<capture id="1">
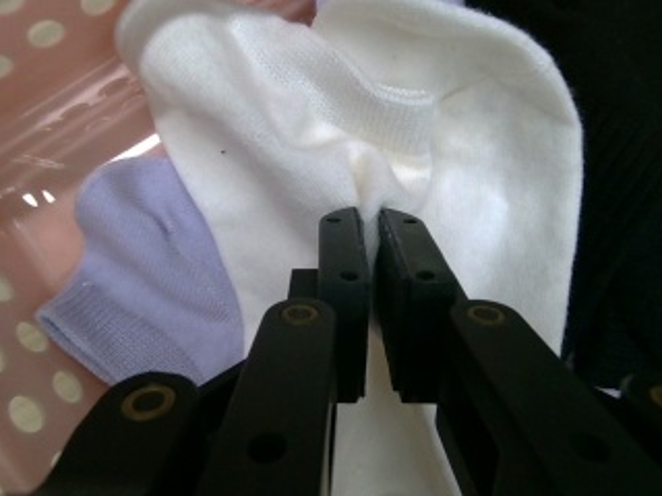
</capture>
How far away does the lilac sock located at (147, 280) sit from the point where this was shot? 12.4 centimetres
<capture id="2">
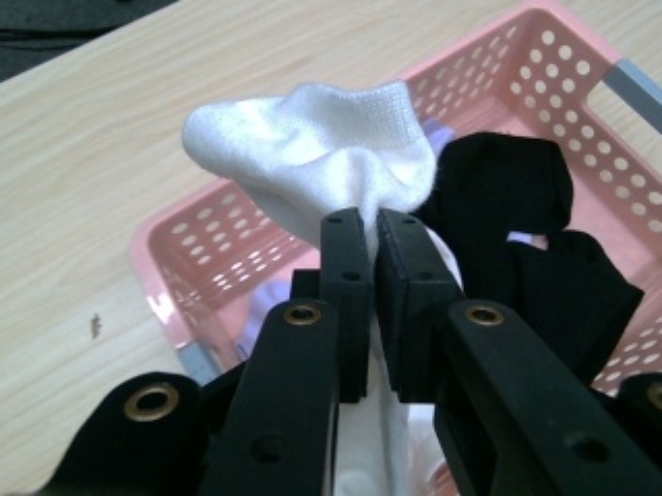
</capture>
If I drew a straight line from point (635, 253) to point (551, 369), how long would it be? 30.5 centimetres
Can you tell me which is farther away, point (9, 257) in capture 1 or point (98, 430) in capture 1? Point (9, 257) in capture 1
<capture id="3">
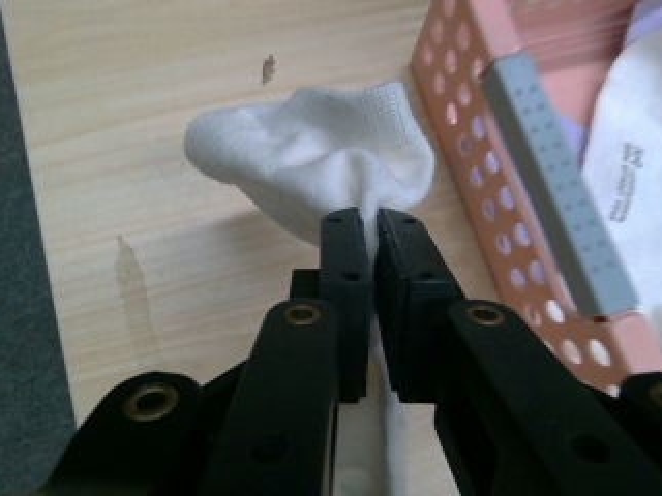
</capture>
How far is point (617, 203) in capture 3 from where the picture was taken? 19.7 centimetres
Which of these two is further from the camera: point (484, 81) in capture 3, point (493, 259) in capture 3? Point (493, 259) in capture 3
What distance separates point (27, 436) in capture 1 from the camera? 9.5 centimetres
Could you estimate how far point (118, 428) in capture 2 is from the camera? 5.6 centimetres
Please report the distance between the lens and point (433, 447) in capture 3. 18.3 centimetres
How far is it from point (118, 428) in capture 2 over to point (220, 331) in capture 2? 21.7 centimetres
